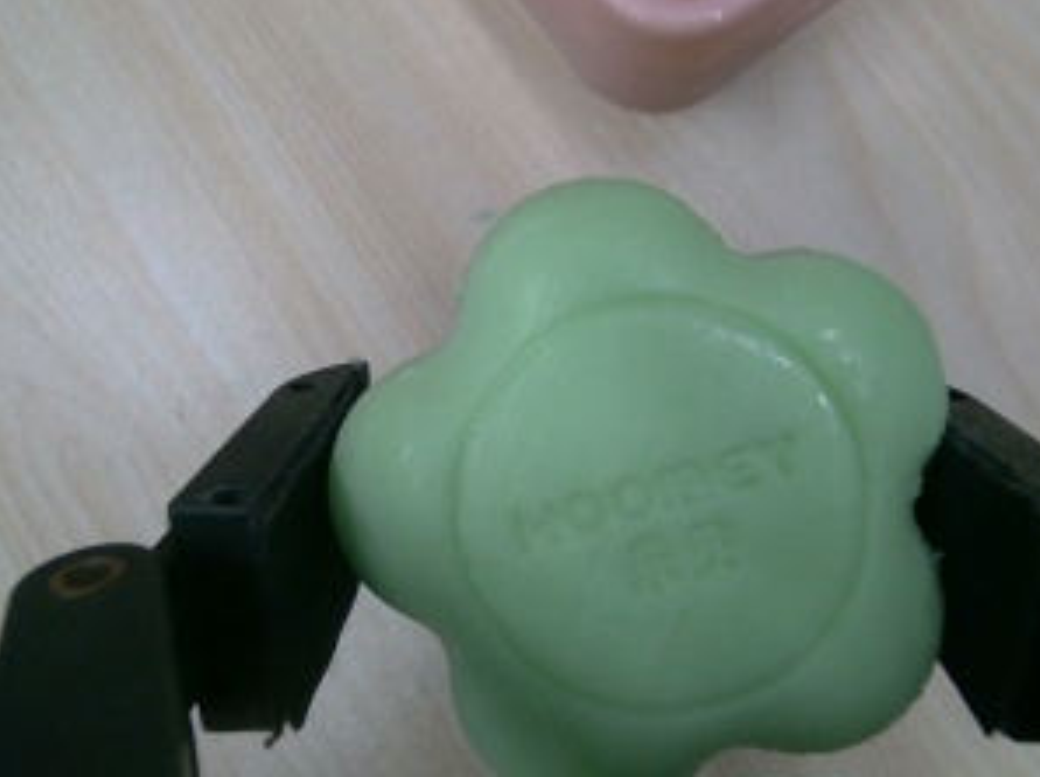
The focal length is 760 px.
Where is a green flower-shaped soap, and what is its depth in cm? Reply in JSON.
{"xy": [628, 470], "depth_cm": 6.7}
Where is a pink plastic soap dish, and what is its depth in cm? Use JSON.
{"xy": [660, 8], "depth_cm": 14.2}
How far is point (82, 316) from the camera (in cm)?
16.7
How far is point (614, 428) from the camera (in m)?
0.067
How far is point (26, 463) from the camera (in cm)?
16.4
